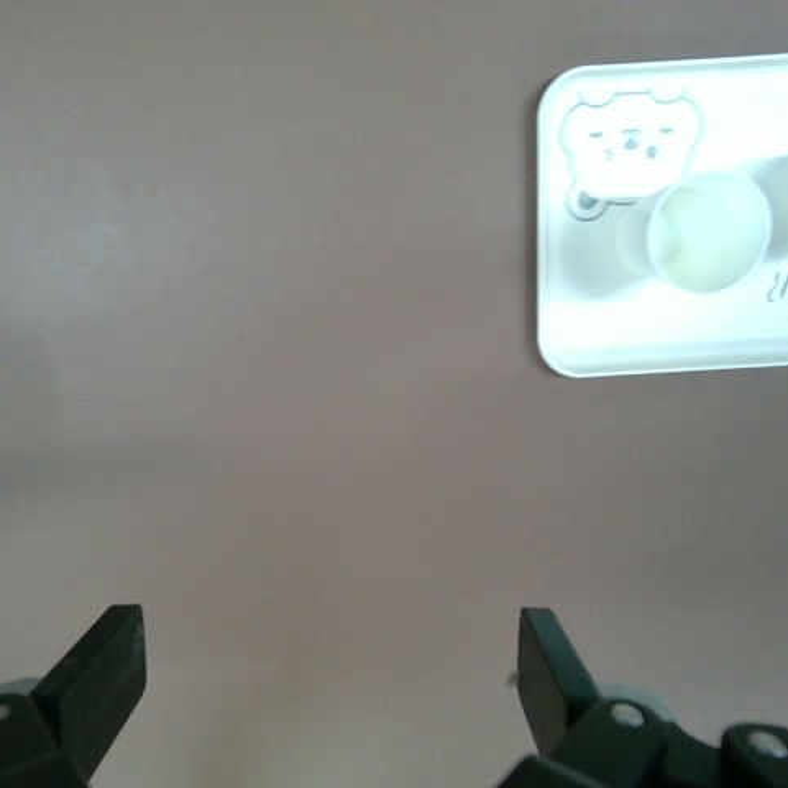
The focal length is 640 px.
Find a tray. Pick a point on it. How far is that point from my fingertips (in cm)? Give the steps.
Where the fingertips would meet: pixel (331, 641), depth ≈ 16.4 cm
Tray: pixel (563, 327), depth ≈ 49.0 cm
Forward = object depth − fingertip depth = 49.0 − 16.4 = 32.6 cm
Right of the fingertips ≈ 15.9 cm
Down from the fingertips ≈ -11.9 cm
Straight-line distance = √(forward² + right² + down²) = √(32.6² + 15.9² + (-11.9)²) = 38.2 cm
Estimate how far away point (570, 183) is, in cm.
46.6
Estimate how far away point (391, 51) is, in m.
0.45
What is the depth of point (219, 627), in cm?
55.5
